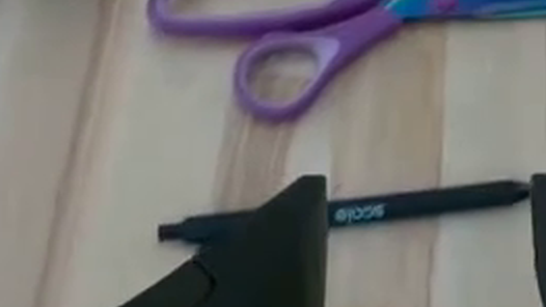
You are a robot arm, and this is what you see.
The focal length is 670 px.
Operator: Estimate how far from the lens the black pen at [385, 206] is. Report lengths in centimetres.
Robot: ~27.6 cm
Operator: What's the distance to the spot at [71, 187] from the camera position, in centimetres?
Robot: ~28.4 cm
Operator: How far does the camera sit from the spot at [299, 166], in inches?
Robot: ~11.2 in
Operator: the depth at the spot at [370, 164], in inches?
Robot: ~11.2 in
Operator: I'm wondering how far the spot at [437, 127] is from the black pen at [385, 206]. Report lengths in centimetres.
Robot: ~4.3 cm
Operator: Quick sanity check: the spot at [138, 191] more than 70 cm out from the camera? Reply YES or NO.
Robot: NO
